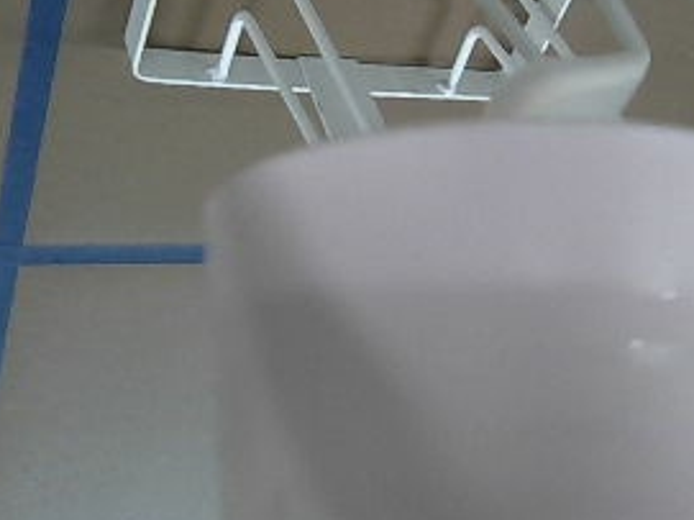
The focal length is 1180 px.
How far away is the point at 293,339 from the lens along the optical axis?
0.109 m

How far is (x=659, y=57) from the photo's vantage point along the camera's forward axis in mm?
416

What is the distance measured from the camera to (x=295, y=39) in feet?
1.186

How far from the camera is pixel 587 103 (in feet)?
0.579

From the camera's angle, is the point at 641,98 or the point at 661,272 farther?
the point at 641,98

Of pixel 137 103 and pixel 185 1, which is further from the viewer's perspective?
pixel 137 103

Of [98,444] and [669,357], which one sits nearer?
[669,357]

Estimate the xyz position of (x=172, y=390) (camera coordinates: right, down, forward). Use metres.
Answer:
(-0.071, 0.053, 0.492)

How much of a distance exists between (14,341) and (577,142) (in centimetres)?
37.0

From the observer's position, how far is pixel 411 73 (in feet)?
1.261

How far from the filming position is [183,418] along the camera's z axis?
0.510 m

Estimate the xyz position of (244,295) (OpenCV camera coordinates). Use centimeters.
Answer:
(-1.0, 0.3, 11.4)

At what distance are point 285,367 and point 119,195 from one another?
29.7cm

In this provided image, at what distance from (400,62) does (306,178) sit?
283 millimetres

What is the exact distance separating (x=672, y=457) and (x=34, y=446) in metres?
0.426

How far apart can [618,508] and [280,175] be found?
4.2 centimetres

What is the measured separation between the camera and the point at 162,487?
0.548m

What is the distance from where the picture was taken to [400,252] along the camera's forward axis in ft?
0.335

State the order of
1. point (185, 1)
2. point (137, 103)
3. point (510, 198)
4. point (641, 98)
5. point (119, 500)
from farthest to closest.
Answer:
point (119, 500) → point (641, 98) → point (137, 103) → point (185, 1) → point (510, 198)

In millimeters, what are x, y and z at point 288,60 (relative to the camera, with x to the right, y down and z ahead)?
(-18, -62, 367)

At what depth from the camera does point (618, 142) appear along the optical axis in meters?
0.100

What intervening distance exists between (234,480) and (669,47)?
1.097ft

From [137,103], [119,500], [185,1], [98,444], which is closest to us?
[185,1]
